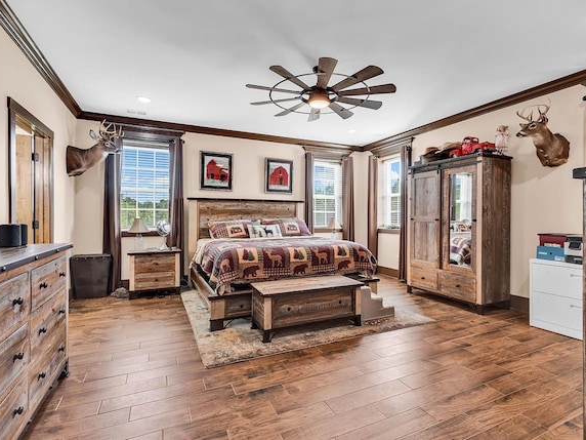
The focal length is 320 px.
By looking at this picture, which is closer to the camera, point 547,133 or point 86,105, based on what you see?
point 547,133

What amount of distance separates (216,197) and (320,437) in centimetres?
439

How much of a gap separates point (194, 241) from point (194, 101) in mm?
2130

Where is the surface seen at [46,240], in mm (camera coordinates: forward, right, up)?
(3541, -2712, -227)

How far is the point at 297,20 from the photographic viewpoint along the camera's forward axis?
242cm

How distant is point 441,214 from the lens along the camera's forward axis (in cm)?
425

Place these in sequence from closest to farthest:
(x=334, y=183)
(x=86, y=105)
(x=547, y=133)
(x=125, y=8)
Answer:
(x=125, y=8)
(x=547, y=133)
(x=86, y=105)
(x=334, y=183)

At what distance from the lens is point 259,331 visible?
312 centimetres

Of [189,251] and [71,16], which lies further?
[189,251]

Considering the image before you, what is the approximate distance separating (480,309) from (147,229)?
4.58 metres

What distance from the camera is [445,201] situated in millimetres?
4197

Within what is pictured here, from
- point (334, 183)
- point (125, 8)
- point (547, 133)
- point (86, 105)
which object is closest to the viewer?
point (125, 8)

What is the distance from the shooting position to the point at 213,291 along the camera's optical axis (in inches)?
132

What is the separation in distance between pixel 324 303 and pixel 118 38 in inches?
118

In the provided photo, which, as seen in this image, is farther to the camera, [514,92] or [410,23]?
[514,92]

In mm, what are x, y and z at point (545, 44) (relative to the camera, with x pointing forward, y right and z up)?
(2713, 2187, 1516)

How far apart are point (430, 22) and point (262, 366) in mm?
2956

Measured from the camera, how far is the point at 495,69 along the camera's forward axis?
126 inches

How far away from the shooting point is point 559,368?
238 centimetres

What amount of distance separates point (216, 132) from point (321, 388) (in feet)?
14.7

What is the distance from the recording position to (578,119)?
10.8ft

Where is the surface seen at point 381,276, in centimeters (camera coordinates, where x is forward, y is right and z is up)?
(610, 171, -109)

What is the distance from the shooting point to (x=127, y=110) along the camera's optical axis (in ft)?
14.9
